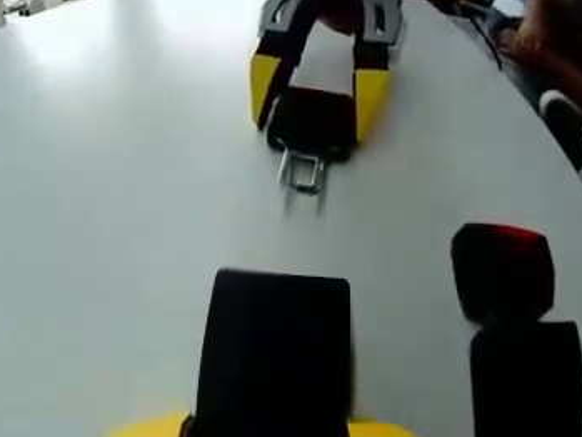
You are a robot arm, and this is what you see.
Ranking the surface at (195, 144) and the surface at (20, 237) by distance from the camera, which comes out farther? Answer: The surface at (195, 144)
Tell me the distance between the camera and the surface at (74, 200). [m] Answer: 0.181 m
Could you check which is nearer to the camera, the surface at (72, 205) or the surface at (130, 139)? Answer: The surface at (72, 205)
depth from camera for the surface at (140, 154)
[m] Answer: 0.207 m
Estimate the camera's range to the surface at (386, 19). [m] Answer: 0.205 m
